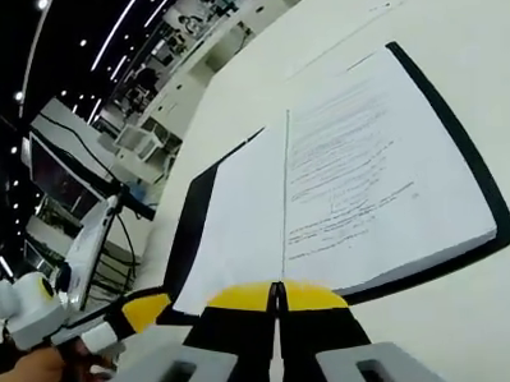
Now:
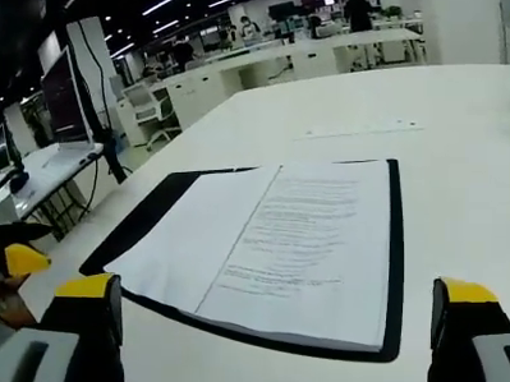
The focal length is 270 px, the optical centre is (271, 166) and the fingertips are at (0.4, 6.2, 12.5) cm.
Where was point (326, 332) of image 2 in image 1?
[431, 246]
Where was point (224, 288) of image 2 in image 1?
[297, 258]
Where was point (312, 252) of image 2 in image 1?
[366, 170]
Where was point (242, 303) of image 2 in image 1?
[323, 264]
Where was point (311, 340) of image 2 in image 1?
[420, 263]
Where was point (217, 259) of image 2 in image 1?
[276, 233]
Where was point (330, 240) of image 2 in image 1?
[377, 148]
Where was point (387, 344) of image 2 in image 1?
[500, 223]
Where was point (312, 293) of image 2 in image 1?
[391, 212]
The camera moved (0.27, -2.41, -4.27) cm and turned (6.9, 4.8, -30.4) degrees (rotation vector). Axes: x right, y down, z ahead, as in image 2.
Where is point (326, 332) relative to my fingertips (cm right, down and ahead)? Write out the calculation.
Match in image 1: (431, 246)
Lens distortion: too large to triangulate
Estimated depth ≈ 19.4 cm
Right of the camera ≈ 4.6 cm
Down from the camera ≈ 14.0 cm
From the fingertips = (right, down, depth) - fingertips = (4.6, 14.0, 19.4) - (0.4, 6.2, 12.5) = (4.2, 7.8, 6.9) cm
Would closing now pinch that exact spot? no
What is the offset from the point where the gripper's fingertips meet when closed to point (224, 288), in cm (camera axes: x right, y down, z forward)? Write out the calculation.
Match in image 1: (297, 258)
Lens distortion: too large to triangulate
Estimated depth ≈ 26.8 cm
Right of the camera ≈ -5.1 cm
Down from the camera ≈ 13.2 cm
From the fingertips = (right, down, depth) - fingertips = (-5.1, 13.2, 26.8) - (0.4, 6.2, 12.5) = (-5.5, 7.0, 14.3) cm
Would closing now pinch that exact spot? no
